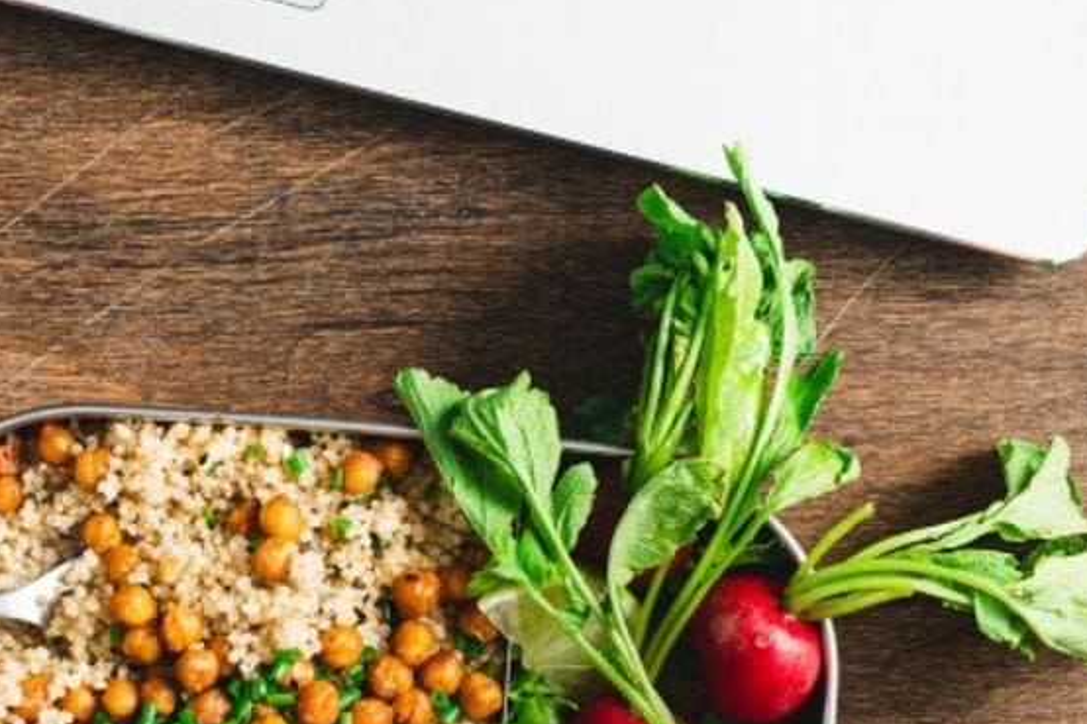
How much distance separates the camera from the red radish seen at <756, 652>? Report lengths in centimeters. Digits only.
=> 67.8
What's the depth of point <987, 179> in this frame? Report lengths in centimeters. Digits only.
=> 69.8
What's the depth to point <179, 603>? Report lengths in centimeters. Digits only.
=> 68.3
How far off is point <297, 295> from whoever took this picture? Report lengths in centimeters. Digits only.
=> 71.7
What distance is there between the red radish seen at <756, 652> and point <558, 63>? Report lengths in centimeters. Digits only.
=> 13.3
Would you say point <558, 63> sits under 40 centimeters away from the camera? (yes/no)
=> no
